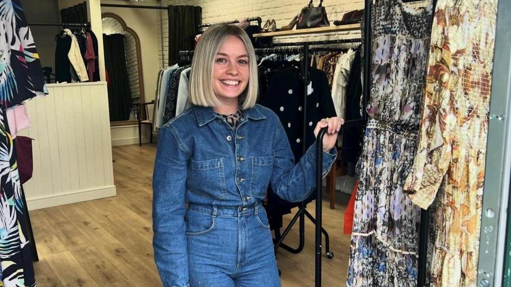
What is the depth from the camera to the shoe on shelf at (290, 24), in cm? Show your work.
Edges: (279, 30), (298, 16)
True size across the view ≈ 24.3 cm
Size in the image = √((298 − 279)² + (30 − 16)²) = 24 px
Focal length ≈ 460 px
Depth = focal length × true size ÷ size in the image = 460 × 24.3 ÷ 24 = 465.8 cm
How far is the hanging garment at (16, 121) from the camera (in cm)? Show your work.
Edges: (10, 107), (18, 135)
True size across the view ≈ 11.2 cm
Size in the image = √((18 − 10)² + (135 − 107)²) = 29 px
Depth = focal length × true size ÷ size in the image = 460 × 11.2 ÷ 29 = 177.7 cm
